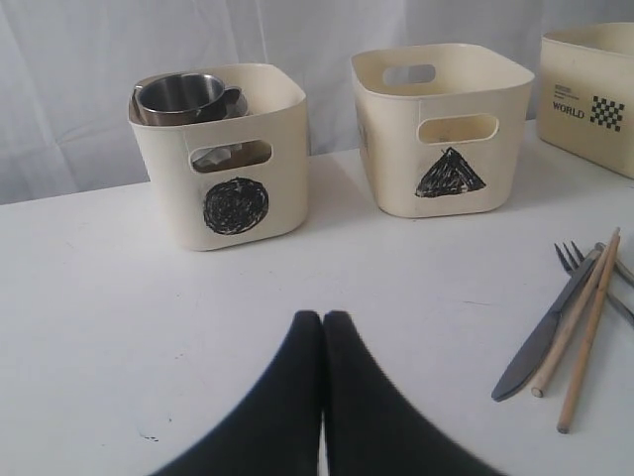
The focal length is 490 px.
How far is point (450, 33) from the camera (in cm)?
75.6
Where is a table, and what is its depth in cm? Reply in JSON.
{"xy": [149, 328], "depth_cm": 42.1}
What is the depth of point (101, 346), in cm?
40.5
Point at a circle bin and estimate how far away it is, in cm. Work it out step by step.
Pixel: (233, 170)
Edge pixels: (147, 171), (306, 138)
Size in pixels = √((306 − 147)² + (171 − 138)²) = 162 px
True size ≈ 16.0 cm
Distance from the camera = focal length × true size ÷ size in pixels = 490 × 16.0 ÷ 162 = 48.4 cm
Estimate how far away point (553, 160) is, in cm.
66.2
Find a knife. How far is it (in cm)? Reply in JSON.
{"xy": [540, 345], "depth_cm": 36.7}
